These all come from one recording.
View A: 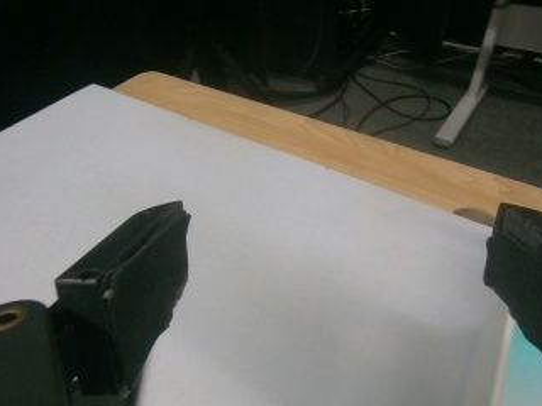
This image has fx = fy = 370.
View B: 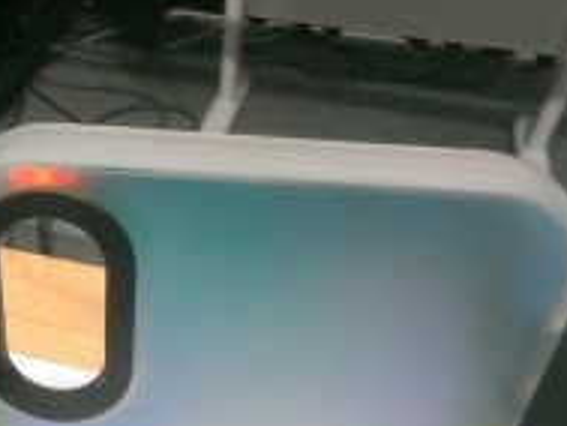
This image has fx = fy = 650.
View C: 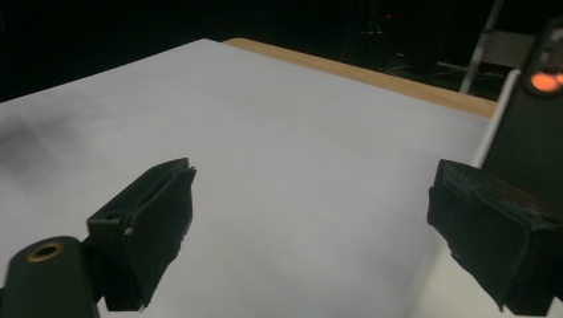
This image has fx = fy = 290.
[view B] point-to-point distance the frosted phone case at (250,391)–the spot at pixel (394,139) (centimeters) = 169.1
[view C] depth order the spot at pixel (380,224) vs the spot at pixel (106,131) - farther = spot at pixel (106,131)
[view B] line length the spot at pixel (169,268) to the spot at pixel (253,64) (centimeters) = 193.5
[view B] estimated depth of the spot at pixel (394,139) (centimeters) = 173.2
